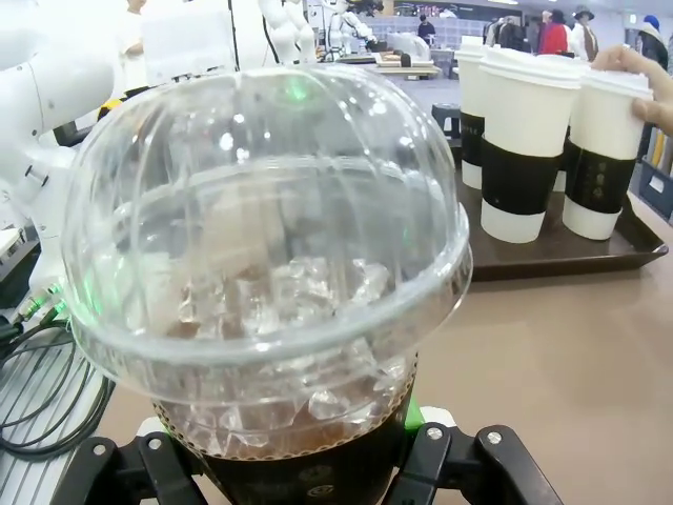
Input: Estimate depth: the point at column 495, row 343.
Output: Around 24.7 cm.
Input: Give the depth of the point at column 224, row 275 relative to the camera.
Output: Around 7.9 cm.
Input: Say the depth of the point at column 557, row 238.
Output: Around 34.6 cm.
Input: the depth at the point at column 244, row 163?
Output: Around 8.0 cm.
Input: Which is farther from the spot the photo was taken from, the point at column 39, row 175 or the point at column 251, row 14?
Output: The point at column 251, row 14.
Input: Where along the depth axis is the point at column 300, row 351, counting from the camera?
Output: Around 7.2 cm.
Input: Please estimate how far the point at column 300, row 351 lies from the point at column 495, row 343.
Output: Around 21.4 cm.
